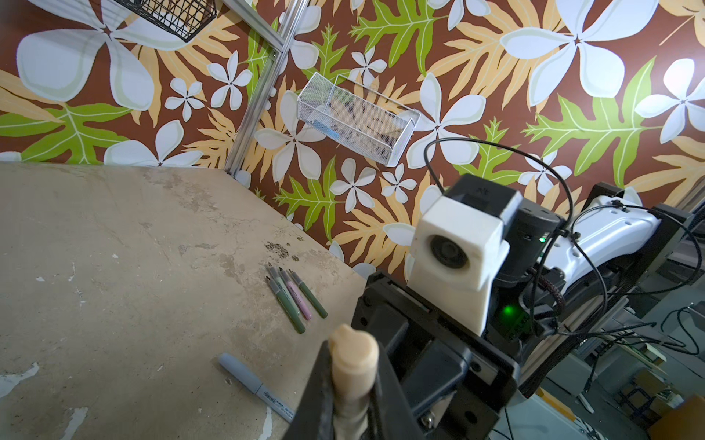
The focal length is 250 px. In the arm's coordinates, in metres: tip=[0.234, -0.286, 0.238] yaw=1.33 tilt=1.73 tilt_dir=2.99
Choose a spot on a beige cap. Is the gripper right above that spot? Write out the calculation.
Beige cap: pixel (353, 345)
Spot straight below the gripper: below the image
Offset right in the image ≈ -0.011 m
Offset up in the image ≈ -0.019 m (as if seen from straight overhead; perspective puts the point's pixel above the landing spot)
Image right, in the arm's axes = (cos(yaw), sin(yaw)) = (cos(1.33), sin(1.33)) = (0.238, 0.971)
Image up, in the arm's axes = (-sin(yaw), cos(yaw)) = (-0.971, 0.238)
Move = offset right × image right + offset up × image up = -0.011 × (0.238, 0.971) + (-0.019) × (-0.971, 0.238) = (0.016, -0.015) m
Target = tip + move = (0.234, -0.286) + (0.016, -0.015) = (0.250, -0.301) m
Distance to move = √(0.016² + (-0.015)²) = 0.022 m
Lined up (within 0.02 m)? 0.022 ≥ 0.02, so no
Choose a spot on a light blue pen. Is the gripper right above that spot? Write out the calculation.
Light blue pen: pixel (231, 364)
Spot straight below the gripper: below the image
Offset right in the image ≈ -0.041 m
Offset up in the image ≈ 0.162 m
Image right, in the arm's axes = (cos(yaw), sin(yaw)) = (cos(1.33), sin(1.33)) = (0.238, 0.971)
Image up, in the arm's axes = (-sin(yaw), cos(yaw)) = (-0.971, 0.238)
Move = offset right × image right + offset up × image up = -0.041 × (0.238, 0.971) + 0.162 × (-0.971, 0.238) = (-0.167, -0.001) m
Target = tip + move = (0.234, -0.286) + (-0.167, -0.001) = (0.067, -0.287) m
Distance to move = √((-0.167)² + (-0.001)²) = 0.167 m
Lined up (within 0.02 m)? 0.167 ≥ 0.02, so no
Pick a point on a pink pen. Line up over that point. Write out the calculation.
Pink pen: pixel (297, 295)
Spot straight below the gripper: below the image
Offset right in the image ≈ 0.008 m
Offset up in the image ≈ 0.327 m
Image right, in the arm's axes = (cos(yaw), sin(yaw)) = (cos(1.33), sin(1.33)) = (0.238, 0.971)
Image up, in the arm's axes = (-sin(yaw), cos(yaw)) = (-0.971, 0.238)
Move = offset right × image right + offset up × image up = 0.008 × (0.238, 0.971) + 0.327 × (-0.971, 0.238) = (-0.316, 0.086) m
Target = tip + move = (0.234, -0.286) + (-0.316, 0.086) = (-0.082, -0.200) m
Distance to move = √((-0.316)² + 0.086²) = 0.327 m
Lined up to begin with (within 0.02 m)? 0.327 ≥ 0.02, so no
